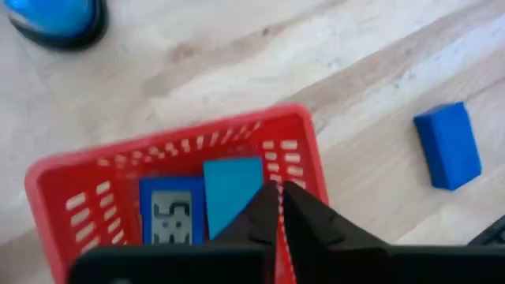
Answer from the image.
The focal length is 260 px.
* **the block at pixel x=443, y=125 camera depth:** 18.3 cm
